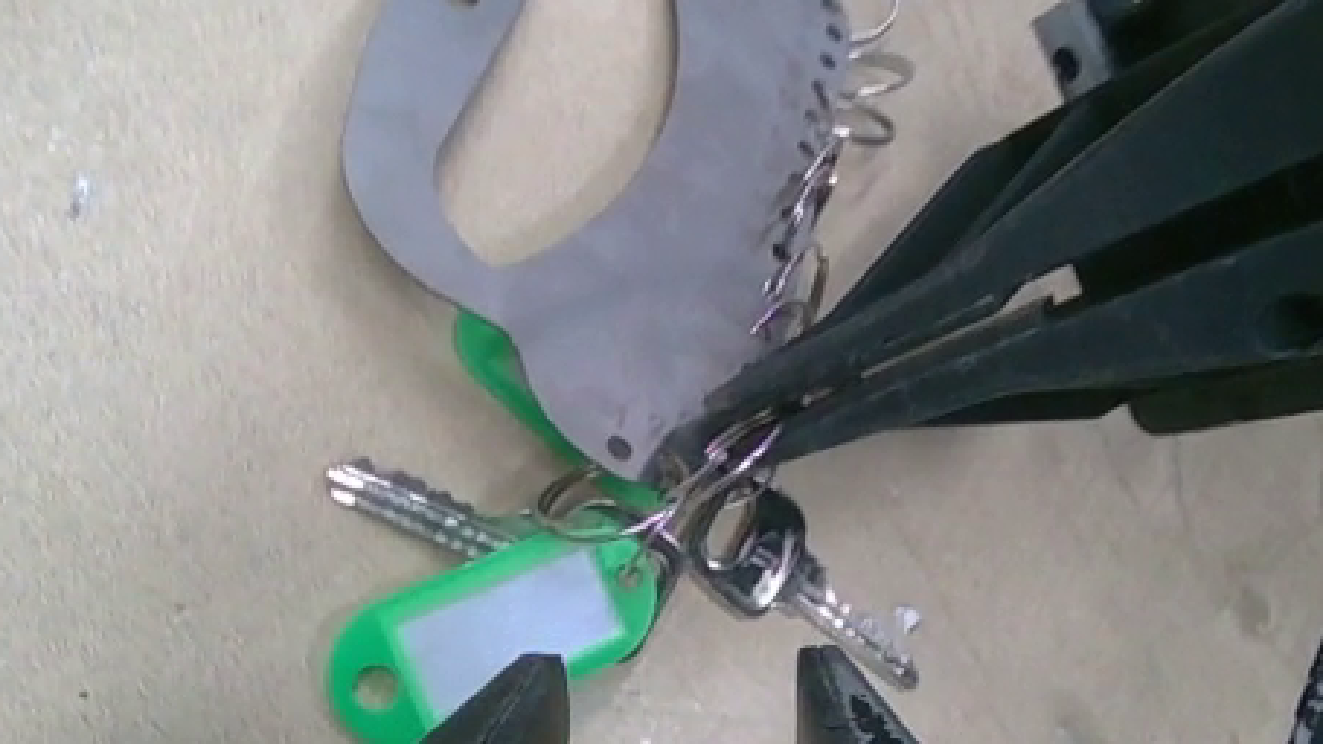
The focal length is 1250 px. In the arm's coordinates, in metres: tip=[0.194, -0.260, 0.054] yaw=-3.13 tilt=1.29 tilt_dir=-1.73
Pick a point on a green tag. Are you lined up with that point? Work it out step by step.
Green tag: at (553, 597)
Where the gripper would land if lowered vertically: (531, 741)
Offset right in the picture ≈ -0.003 m
Offset up in the picture ≈ 0.019 m
Picture right, in the arm's axes = (cos(yaw), sin(yaw)) = (cos(-3.13), sin(-3.13)) = (-1.000, -0.012)
Picture up, in the arm's axes = (-sin(yaw), cos(yaw)) = (0.012, -1.000)
Move = offset right * picture right + offset up * picture up = -0.003 * (-1.000, -0.012) + 0.019 * (0.012, -1.000) = (0.003, -0.019) m
Target = tip + move = (0.194, -0.260) + (0.003, -0.019) = (0.197, -0.279) m
Length of the move = sqrt(0.003^2 + (-0.019)^2) = 0.019 m
Lined up (within 0.02 m)? 0.019 < 0.02, so yes
